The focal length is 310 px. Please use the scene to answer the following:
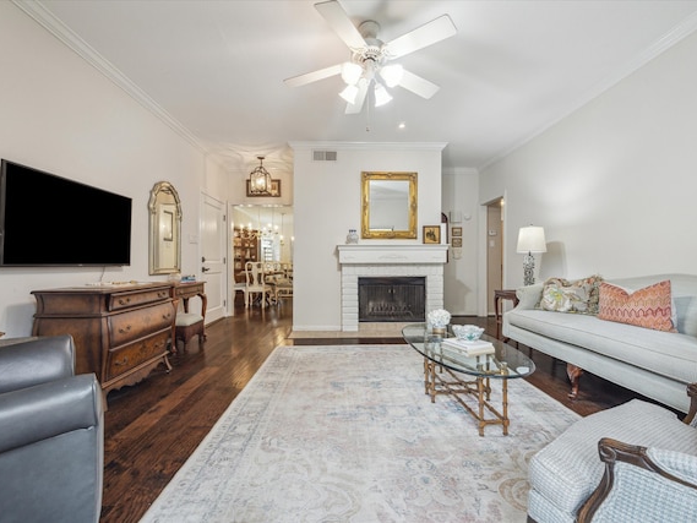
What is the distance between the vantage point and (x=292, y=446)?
1.66 metres

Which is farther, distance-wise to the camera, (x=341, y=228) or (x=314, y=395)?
(x=341, y=228)

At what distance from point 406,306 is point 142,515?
3.87 meters

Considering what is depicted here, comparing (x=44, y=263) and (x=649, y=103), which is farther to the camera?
(x=649, y=103)

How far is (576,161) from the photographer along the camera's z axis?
340cm

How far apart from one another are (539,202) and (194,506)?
15.0 ft

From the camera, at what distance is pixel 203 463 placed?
1.52 meters

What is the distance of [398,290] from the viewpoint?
467 cm

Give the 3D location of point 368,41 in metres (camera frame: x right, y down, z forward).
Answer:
(0.14, -1.59, 2.21)

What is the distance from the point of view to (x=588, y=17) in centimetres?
216

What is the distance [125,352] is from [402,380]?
214 cm

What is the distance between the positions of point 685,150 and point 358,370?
312 cm

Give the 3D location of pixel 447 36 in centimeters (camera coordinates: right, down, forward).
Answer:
(62, -141, 191)

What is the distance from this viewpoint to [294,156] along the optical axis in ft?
14.7

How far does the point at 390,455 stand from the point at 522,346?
281 centimetres

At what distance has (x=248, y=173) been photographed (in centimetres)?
558

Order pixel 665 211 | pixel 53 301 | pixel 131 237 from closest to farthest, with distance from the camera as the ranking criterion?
1. pixel 53 301
2. pixel 665 211
3. pixel 131 237

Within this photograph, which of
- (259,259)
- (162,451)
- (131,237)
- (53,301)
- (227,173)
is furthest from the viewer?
(259,259)

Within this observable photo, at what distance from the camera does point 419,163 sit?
4.63 meters

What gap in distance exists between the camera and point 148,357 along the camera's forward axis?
99.5 inches

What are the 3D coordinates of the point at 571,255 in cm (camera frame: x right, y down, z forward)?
(254, -7, 350)

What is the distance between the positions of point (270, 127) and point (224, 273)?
2807mm

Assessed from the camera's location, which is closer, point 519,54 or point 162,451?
point 162,451
